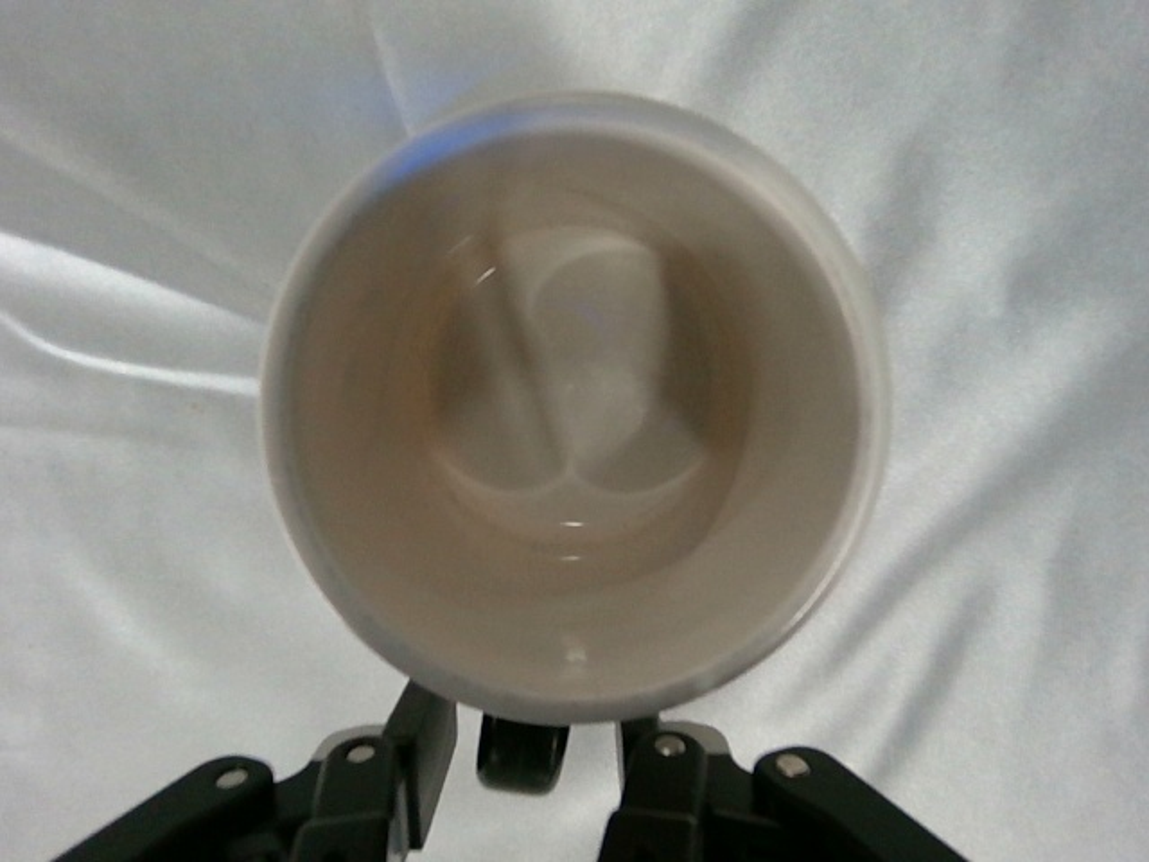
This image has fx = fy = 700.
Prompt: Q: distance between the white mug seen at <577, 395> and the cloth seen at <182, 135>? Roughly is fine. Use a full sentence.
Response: The estimated distance from the cloth seen at <182, 135> to the white mug seen at <577, 395> is 12 cm.

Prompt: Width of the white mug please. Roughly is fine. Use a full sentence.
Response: The white mug has a width of 10 cm.

